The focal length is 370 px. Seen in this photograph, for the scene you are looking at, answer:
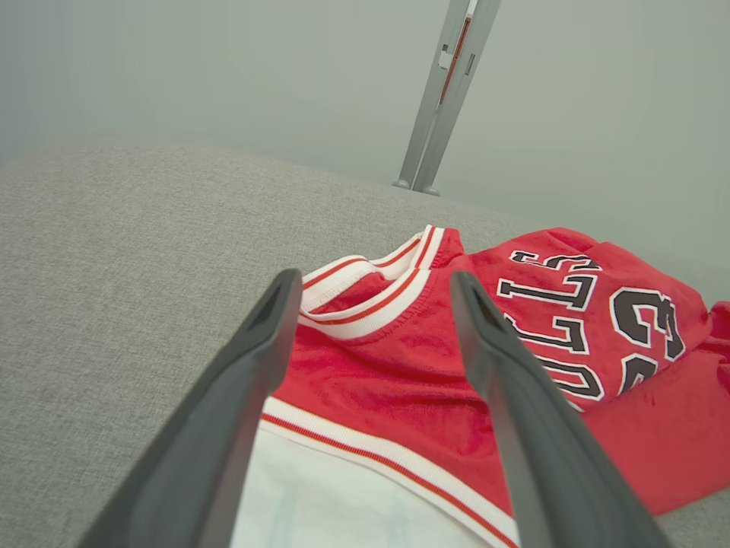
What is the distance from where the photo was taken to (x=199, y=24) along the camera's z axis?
2.015ft

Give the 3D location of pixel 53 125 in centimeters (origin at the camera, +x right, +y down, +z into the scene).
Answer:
(-62.6, -29.7, 71.3)

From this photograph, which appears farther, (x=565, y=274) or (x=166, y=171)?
(x=166, y=171)

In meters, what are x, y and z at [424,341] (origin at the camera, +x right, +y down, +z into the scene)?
(0.034, 0.039, 0.216)

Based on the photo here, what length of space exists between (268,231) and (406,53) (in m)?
0.510

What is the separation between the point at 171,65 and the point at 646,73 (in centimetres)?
87.0

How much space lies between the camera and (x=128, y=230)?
283 mm

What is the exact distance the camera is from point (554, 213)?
840 mm

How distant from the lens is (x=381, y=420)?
0.200m

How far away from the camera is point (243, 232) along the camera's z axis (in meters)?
0.308

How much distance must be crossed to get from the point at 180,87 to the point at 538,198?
765mm

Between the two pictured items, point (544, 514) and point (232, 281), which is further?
point (232, 281)

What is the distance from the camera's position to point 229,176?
0.384 meters

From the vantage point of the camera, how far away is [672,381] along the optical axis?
25.8cm

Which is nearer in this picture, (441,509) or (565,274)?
(441,509)

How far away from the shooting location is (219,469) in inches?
2.38

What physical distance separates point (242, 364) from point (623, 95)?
869 mm

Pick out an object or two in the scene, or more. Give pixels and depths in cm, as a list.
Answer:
- garment [562,364]: 23.4 cm
